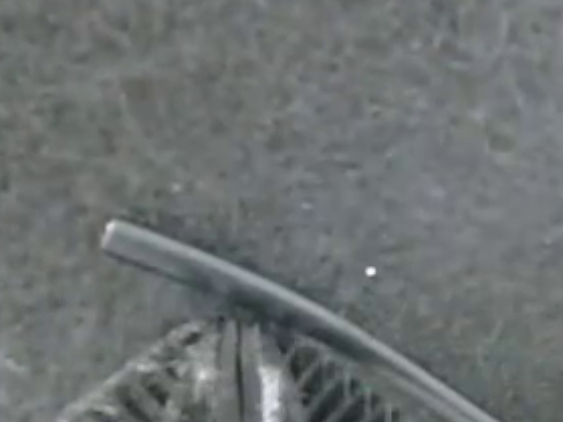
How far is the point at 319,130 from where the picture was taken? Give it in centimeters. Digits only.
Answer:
10.8
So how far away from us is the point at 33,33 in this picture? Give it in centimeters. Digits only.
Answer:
10.5
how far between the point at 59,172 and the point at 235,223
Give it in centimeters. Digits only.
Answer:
2.2
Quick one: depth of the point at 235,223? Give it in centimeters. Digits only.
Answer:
11.1
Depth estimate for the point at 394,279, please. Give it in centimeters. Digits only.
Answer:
11.4
